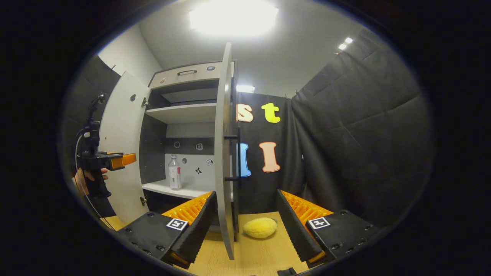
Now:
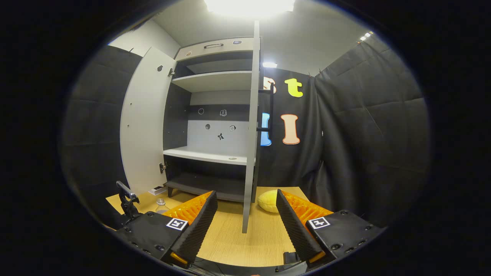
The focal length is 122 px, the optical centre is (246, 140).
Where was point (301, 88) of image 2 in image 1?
[278, 112]
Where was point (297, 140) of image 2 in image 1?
[277, 167]
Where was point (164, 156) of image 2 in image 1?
[143, 190]
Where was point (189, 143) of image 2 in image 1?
[167, 177]
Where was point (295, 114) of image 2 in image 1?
[274, 141]
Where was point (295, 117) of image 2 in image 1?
[273, 144]
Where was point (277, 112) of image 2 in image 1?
[255, 141]
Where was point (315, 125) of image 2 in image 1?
[295, 150]
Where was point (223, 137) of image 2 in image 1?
[201, 171]
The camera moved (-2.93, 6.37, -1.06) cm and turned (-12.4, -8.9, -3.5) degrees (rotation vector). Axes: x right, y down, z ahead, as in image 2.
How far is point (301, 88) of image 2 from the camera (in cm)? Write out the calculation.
In image 1: (278, 112)
Lens distortion: too large to triangulate
Depth by eye ≈ 103.4 cm
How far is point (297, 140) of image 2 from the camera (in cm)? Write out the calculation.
In image 1: (277, 167)
Lens distortion: small
Without the rotation = (277, 167) rotated by (12.4, 8.9, 3.5) degrees = (296, 143)
Shift in y = 143 - 140 = 3 px, too small to triangulate
Depth by eye ≈ 99.4 cm
